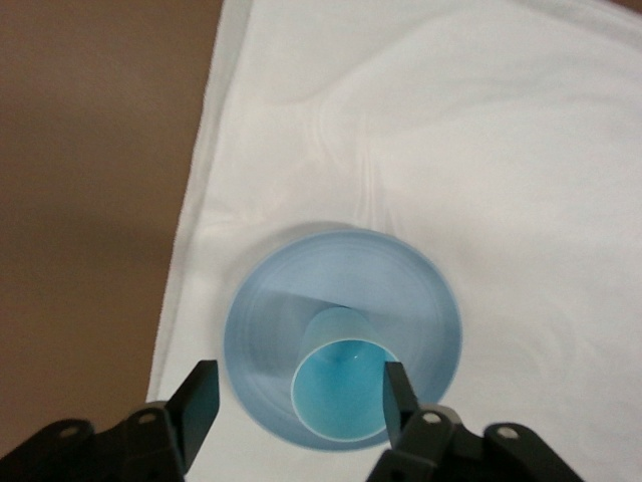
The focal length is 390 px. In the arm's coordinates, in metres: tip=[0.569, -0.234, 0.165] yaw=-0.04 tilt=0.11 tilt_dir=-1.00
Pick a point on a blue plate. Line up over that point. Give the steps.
Blue plate: at (271, 322)
Spot straight below the gripper: (298, 286)
Offset right in the picture: about -0.025 m
Offset up in the picture: about -0.030 m
Picture right, in the arm's axes = (cos(yaw), sin(yaw)) = (cos(-0.04), sin(-0.04)) = (0.999, -0.040)
Picture up, in the arm's axes = (-sin(yaw), cos(yaw)) = (0.040, 0.999)
Move = offset right * picture right + offset up * picture up = -0.025 * (0.999, -0.040) + (-0.030) * (0.040, 0.999) = (-0.026, -0.029) m
Goal = tip + move = (0.569, -0.234) + (-0.026, -0.029) = (0.543, -0.263) m
Distance to move = sqrt((-0.026)^2 + (-0.029)^2) = 0.039 m
Lined up to begin with (within 0.02 m)? 0.039 >= 0.02, so no
